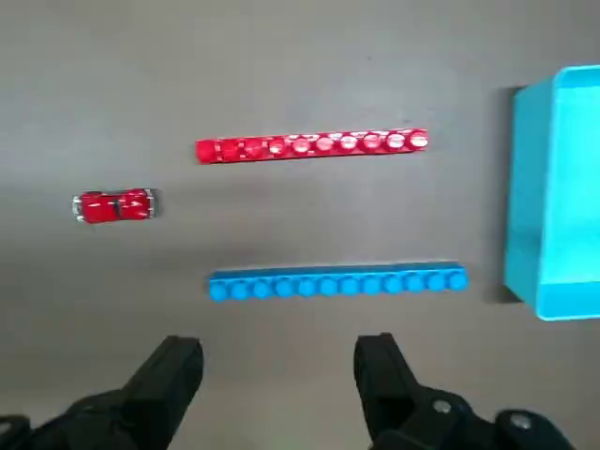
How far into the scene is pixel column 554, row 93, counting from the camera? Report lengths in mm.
427
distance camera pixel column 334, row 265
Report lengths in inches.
22.3
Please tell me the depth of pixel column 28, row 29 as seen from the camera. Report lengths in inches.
19.5
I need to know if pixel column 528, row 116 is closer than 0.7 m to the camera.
Yep.
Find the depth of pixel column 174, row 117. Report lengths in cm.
52.1
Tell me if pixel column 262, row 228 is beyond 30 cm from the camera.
Yep.
